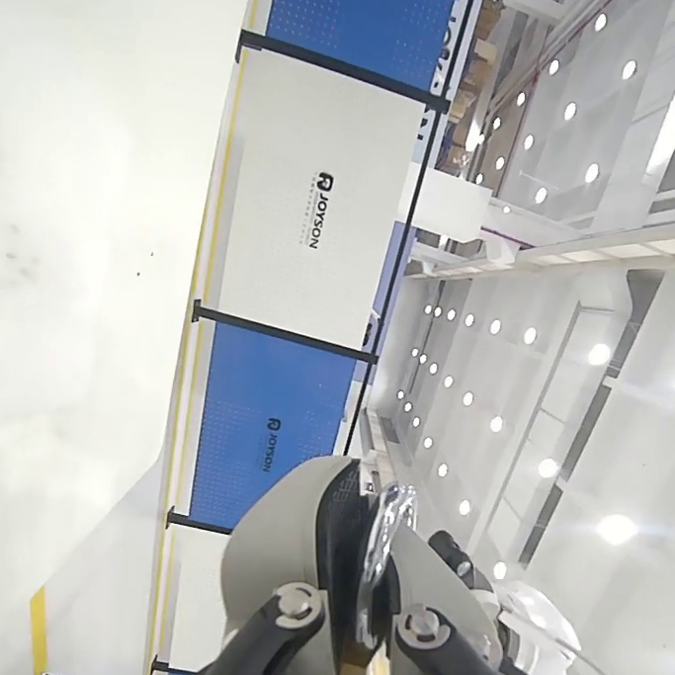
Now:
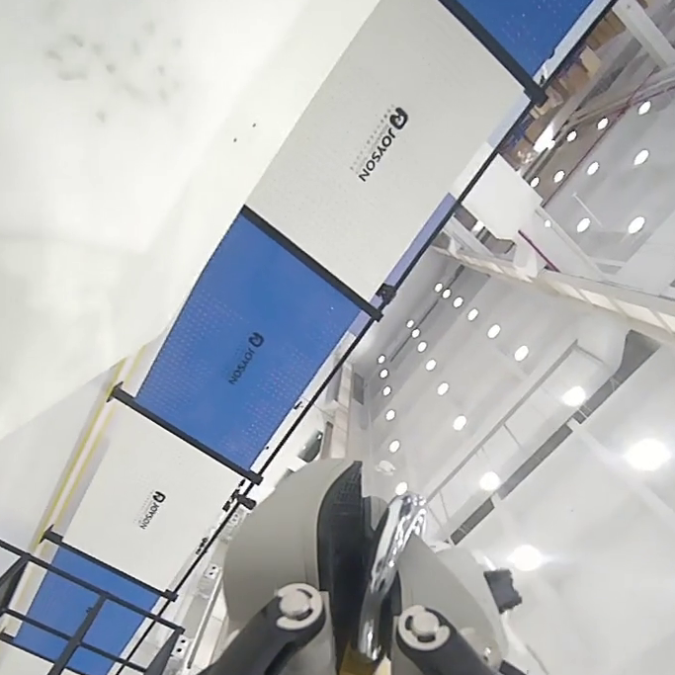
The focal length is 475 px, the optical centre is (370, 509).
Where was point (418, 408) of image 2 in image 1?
[452, 426]
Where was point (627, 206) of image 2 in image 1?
[575, 160]
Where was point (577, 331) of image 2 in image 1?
[576, 293]
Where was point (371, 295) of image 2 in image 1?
[359, 342]
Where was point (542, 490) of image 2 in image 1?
[603, 457]
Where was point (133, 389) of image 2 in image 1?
[185, 509]
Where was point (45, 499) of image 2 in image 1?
[143, 634]
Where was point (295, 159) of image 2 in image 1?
[250, 256]
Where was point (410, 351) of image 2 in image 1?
[424, 377]
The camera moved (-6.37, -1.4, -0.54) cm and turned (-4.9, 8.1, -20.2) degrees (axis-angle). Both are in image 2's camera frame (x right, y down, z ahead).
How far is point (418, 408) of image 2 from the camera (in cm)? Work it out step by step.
Same point in image 1: (452, 426)
Lens distortion: small
Corrected for the turn = (452, 426) rotated by (4.9, -8.1, 20.2) degrees = (417, 408)
Disparity in x = 417 − 418 = -1 px, too small to triangulate
Estimated depth ≈ 1223.9 cm
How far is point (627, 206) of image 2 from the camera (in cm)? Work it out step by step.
Same point in image 1: (575, 160)
Lens distortion: too large to triangulate
Estimated depth ≈ 1012.8 cm
